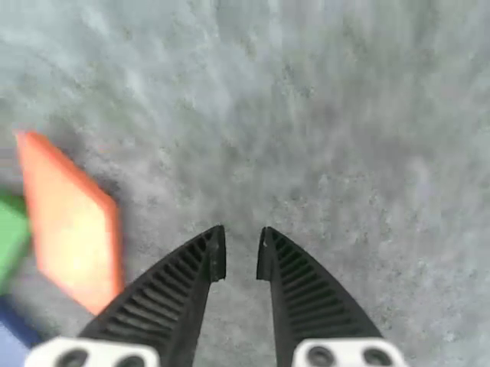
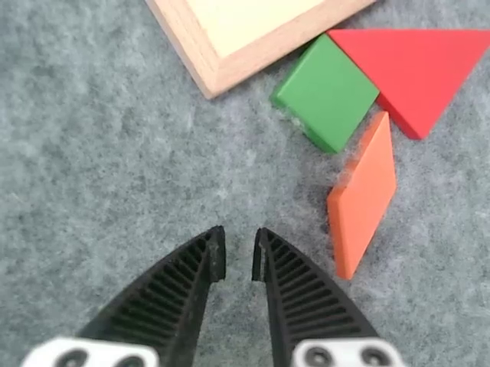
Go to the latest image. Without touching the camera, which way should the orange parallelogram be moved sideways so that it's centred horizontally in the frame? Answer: Left
